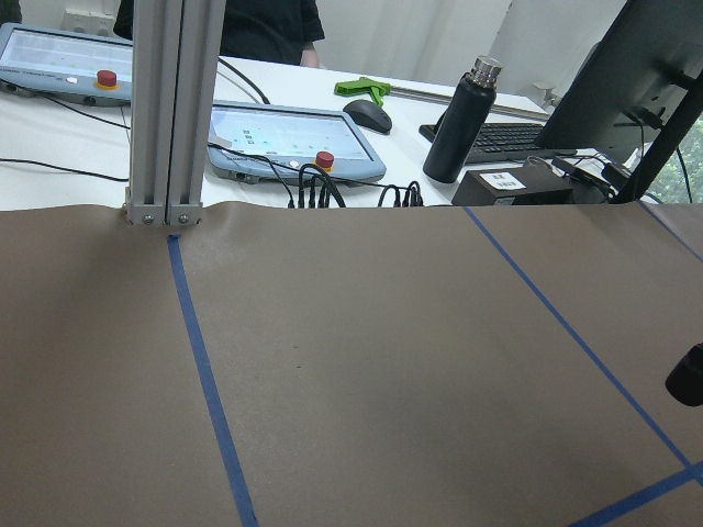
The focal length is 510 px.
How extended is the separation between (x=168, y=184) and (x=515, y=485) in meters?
0.394

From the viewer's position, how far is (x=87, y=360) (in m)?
0.369

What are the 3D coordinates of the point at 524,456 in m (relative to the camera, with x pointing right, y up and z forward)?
(0.143, -0.157, 0.421)

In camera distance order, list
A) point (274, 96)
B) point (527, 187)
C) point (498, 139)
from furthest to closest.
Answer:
1. point (498, 139)
2. point (274, 96)
3. point (527, 187)

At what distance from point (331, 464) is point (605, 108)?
0.815m

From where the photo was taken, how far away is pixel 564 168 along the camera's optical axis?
1094mm

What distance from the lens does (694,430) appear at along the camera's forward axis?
1.655 ft

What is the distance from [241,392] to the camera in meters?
0.388

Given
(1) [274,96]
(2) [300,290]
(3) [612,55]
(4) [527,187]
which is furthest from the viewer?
(1) [274,96]

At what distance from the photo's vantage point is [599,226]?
788 millimetres

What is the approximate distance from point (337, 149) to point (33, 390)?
0.650m

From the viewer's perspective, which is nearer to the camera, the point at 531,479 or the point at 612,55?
the point at 531,479

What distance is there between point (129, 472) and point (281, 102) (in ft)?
2.781

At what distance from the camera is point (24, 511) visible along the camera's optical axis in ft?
0.947

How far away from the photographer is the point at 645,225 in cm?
84.0

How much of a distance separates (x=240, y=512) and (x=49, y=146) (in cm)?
62.1

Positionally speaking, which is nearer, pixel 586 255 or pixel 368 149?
pixel 586 255

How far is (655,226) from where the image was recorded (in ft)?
2.793

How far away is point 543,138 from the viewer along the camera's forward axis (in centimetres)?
87.5

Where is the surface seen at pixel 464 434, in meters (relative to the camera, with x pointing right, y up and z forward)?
(0.092, -0.139, 0.419)

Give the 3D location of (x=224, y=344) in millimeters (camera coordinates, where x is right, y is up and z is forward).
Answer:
(-104, -64, 416)

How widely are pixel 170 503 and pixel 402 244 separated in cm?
37.3

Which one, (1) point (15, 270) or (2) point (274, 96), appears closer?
(1) point (15, 270)
